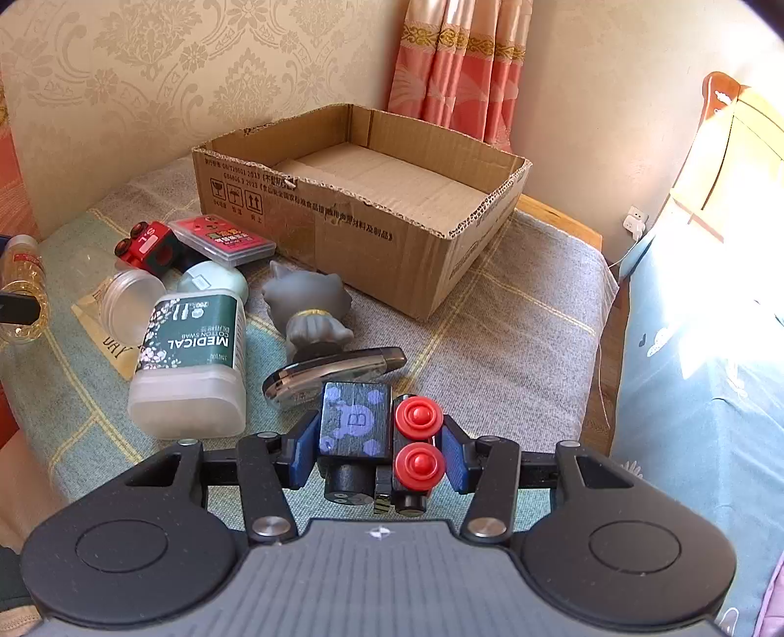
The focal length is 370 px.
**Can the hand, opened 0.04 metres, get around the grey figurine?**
no

